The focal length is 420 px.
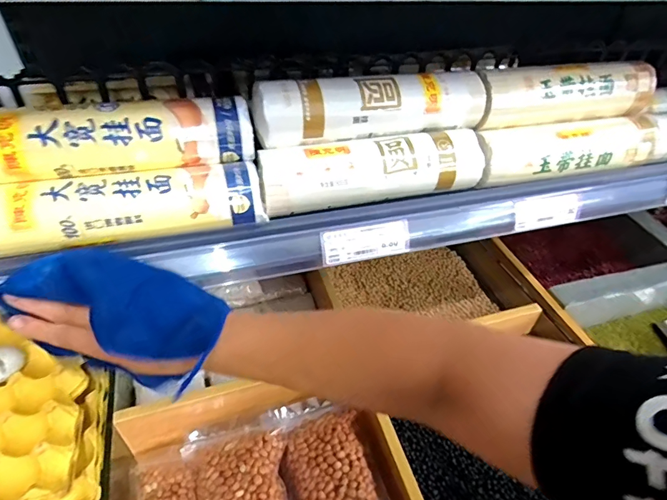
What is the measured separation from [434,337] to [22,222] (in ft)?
1.098

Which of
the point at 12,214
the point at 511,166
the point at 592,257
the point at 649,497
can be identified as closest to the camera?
the point at 649,497

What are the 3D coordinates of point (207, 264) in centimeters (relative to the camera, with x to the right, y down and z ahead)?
(-12.5, 1.5, 41.2)

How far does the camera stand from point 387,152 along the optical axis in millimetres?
424

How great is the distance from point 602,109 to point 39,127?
606 mm

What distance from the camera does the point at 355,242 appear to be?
0.441 metres

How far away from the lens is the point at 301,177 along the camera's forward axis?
0.398 metres

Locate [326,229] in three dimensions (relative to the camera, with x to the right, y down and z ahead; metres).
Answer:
(-0.007, -0.022, 0.429)

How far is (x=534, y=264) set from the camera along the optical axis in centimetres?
87.9

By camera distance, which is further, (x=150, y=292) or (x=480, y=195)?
(x=480, y=195)

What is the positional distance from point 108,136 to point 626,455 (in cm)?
41.0

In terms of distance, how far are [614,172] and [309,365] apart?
0.467 metres

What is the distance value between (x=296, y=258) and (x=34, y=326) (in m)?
0.235

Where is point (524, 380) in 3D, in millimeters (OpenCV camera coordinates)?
(103, 71, 224)

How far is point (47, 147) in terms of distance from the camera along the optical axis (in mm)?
346

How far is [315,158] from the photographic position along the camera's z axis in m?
0.405

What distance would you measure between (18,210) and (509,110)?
494 millimetres

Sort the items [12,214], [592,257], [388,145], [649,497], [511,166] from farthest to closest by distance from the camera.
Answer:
[592,257], [511,166], [388,145], [12,214], [649,497]

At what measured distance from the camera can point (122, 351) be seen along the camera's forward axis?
0.333m

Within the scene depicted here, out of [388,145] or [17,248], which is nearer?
[17,248]

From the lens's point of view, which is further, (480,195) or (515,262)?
(515,262)

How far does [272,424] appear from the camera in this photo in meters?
0.593

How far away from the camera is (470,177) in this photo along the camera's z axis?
47.0 centimetres
